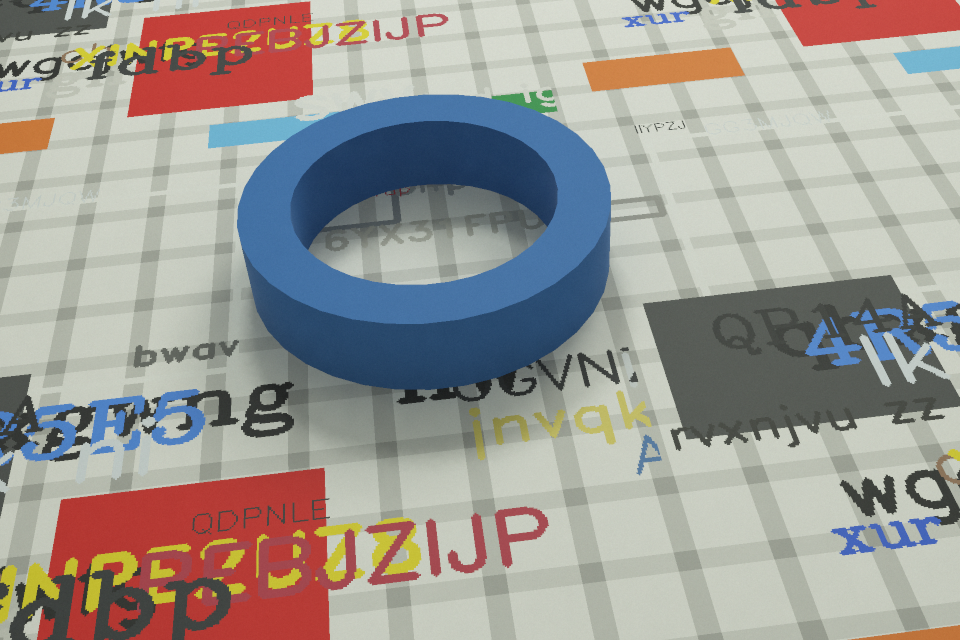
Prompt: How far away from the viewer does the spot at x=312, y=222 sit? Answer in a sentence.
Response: By my estimate, the spot at x=312, y=222 is 36.8 cm from the camera.

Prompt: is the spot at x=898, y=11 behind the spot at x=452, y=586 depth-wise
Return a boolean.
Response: True

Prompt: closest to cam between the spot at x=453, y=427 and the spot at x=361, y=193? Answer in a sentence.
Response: Comparing the spot at x=453, y=427 with the spot at x=361, y=193, the nearer to the camera is the spot at x=453, y=427.

